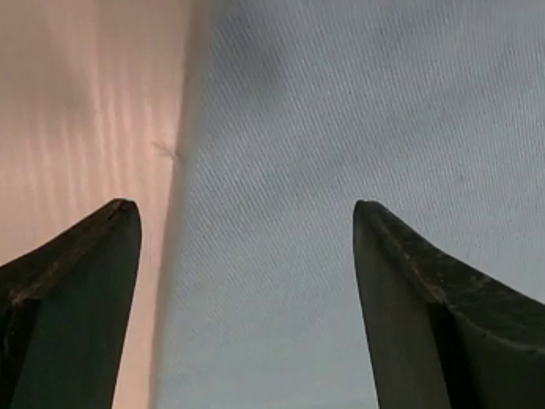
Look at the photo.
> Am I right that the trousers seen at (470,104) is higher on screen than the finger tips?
Yes.
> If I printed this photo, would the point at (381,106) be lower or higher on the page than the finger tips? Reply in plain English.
The point at (381,106) is higher in the photo.
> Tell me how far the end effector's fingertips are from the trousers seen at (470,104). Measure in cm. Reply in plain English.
The Euclidean distance from the gripper fingertips to the trousers seen at (470,104) is 8.6 cm.
